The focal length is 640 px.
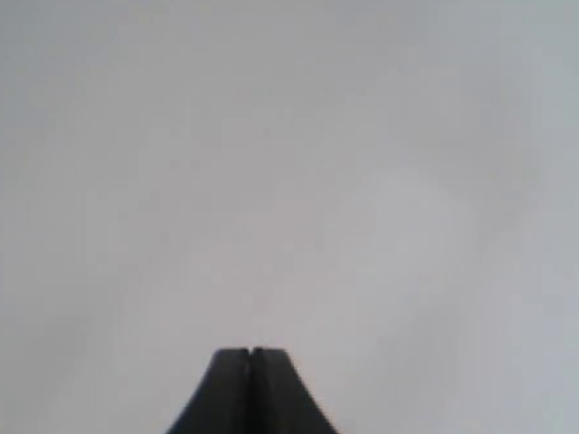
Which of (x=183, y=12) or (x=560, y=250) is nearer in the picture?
(x=183, y=12)

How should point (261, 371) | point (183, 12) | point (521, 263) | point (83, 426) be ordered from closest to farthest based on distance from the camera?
point (261, 371) < point (183, 12) < point (83, 426) < point (521, 263)

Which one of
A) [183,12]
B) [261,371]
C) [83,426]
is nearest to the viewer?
[261,371]

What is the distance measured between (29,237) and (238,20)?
11.48 inches

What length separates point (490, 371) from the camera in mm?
735

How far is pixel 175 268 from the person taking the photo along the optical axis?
645 mm

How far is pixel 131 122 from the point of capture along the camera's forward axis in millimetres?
608

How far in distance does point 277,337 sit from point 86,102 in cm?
31.2

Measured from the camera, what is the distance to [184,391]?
672 millimetres

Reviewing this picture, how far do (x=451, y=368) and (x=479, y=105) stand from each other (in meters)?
0.290

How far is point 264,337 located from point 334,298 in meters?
0.087

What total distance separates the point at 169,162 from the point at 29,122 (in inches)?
5.30

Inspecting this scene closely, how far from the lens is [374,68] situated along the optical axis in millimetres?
650

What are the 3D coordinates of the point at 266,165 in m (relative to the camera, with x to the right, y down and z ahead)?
(-0.024, -0.053, 0.646)

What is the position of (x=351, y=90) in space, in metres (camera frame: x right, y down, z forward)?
(0.062, -0.128, 0.650)

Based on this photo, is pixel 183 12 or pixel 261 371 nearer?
pixel 261 371

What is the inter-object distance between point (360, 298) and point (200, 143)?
24.3cm

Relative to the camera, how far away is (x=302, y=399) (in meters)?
0.096

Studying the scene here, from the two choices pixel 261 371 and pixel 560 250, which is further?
pixel 560 250

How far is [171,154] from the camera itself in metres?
0.622

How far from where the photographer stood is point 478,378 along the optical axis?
734mm

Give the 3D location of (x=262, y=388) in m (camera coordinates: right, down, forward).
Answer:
(-0.004, 0.027, 0.099)

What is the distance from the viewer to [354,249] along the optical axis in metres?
0.687
